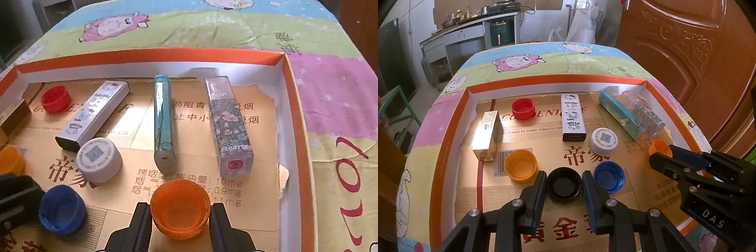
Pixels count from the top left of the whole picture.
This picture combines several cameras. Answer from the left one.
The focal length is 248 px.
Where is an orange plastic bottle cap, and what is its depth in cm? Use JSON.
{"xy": [181, 208], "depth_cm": 12.7}
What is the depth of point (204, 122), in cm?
18.2
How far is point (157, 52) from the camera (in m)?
0.207
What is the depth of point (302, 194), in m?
0.117
